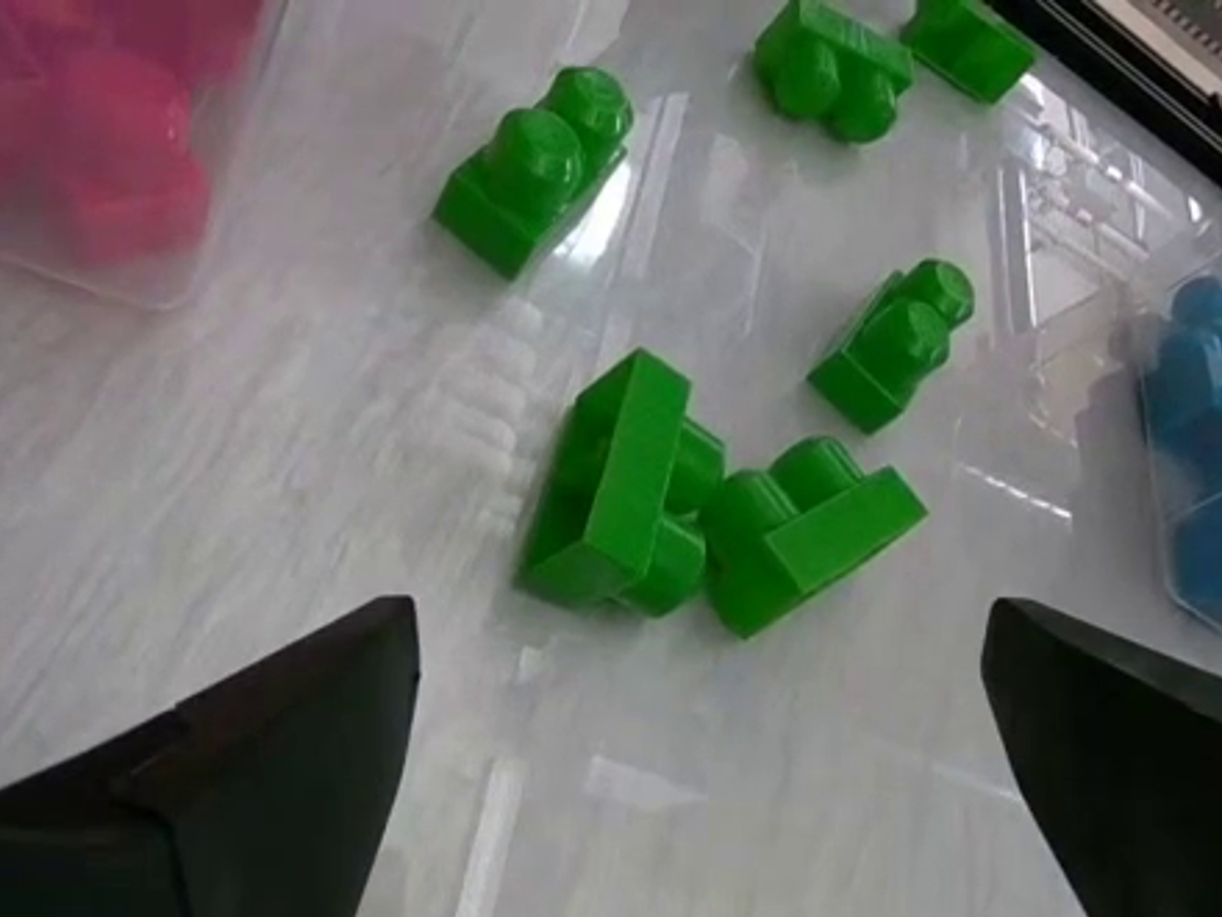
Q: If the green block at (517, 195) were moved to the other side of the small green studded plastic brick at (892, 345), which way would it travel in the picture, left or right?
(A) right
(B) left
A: (A)
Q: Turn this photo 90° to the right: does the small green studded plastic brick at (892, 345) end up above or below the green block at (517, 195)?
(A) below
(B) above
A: (A)
